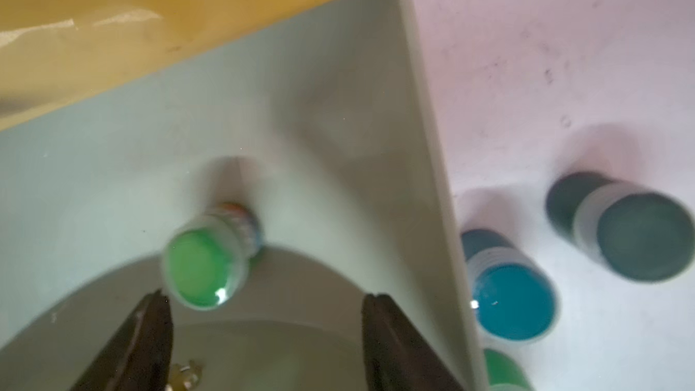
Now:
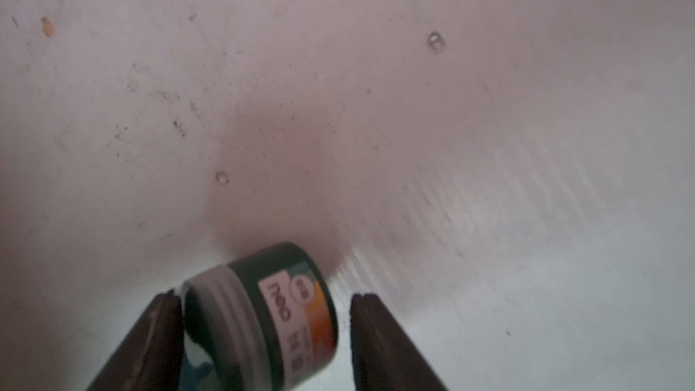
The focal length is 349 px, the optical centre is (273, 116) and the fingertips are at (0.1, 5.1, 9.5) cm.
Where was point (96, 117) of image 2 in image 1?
[484, 45]
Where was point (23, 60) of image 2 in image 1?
out of view
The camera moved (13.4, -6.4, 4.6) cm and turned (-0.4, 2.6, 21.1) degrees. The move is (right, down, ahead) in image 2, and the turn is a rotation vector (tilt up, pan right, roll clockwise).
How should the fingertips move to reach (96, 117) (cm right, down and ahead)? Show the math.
In image 1: (484, 45)
Lens distortion: small
Corrected for the turn = (484, 45) rotated by (0.4, -2.6, -21.1) degrees = (425, -23)
Shift in x = 425 - 96 = 329 px
Pixels from centre = 425 - 273 = 152 px
Depth = (focal length * move right - pixels from centre * move ahead) / shift = (349 * 13.4 - 152 * 4.6) / 329 = (4676.6 - 699.2) / 329 = 3977.4 / 329 = 12.1 cm
Right of the camera = (x - centre x) * depth / focal length = (96 - 273) * 12.1 / 349 = -6.1 cm
Down from the camera = (y - centre y) * depth / focal length = (117 - 116) * 12.1 / 349 = 0.0 cm
From the fingertips = (right, down, depth) - fingertips = (-6.1, 0.0, 12.1) - (0.1, 5.1, 9.5) = (-6.2, -5.1, 2.6) cm
Between the fingers? no
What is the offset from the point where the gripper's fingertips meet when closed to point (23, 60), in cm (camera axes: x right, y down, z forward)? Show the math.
In image 1: out of view, so can't triangulate
Depth by eye: about 12.1 cm
Right of the camera = (x - centre x) * depth / focal length = (23 - 273) * 12.1 / 349 = -8.7 cm
Down from the camera = (y - centre y) * depth / focal length = (60 - 116) * 12.1 / 349 = -1.9 cm
From the fingertips = (right, down, depth) - fingertips = (-8.7, -1.9, 12.1) - (0.1, 5.1, 9.5) = (-8.8, -7.0, 2.6) cm
Between the fingers? no
